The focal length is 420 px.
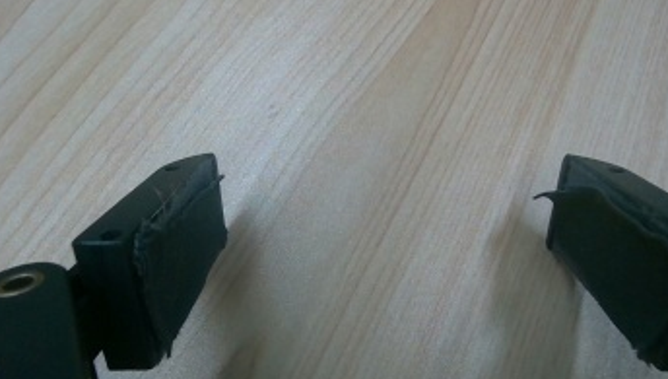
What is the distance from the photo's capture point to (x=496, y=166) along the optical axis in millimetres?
109

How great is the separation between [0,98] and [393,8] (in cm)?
11.8

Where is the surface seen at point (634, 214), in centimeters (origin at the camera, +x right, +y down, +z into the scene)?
(4.8, 0.4, 6.5)

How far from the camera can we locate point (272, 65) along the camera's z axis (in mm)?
125

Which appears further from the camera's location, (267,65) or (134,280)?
(267,65)

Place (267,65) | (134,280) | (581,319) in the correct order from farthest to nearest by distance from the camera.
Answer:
(267,65) > (581,319) > (134,280)

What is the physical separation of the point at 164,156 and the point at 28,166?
0.036 meters

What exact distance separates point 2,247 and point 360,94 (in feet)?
0.321

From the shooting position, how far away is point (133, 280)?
2.55 inches

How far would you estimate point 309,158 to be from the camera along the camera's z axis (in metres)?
0.112

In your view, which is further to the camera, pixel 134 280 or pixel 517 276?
pixel 517 276

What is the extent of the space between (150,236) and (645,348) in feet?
0.262

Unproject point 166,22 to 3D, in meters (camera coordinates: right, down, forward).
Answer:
(-0.053, -0.052, 0.134)

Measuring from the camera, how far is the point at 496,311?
9.4 cm

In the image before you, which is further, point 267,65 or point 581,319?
point 267,65

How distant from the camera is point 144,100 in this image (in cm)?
12.2

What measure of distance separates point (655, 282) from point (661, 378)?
0.043m

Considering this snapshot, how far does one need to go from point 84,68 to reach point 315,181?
0.079 meters

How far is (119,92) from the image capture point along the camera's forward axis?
123mm

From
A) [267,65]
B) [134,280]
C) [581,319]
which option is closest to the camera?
[134,280]

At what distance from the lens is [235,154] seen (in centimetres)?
11.3

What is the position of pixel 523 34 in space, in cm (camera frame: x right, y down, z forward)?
(5.9, -4.8, 12.7)

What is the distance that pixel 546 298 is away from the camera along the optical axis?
95 mm
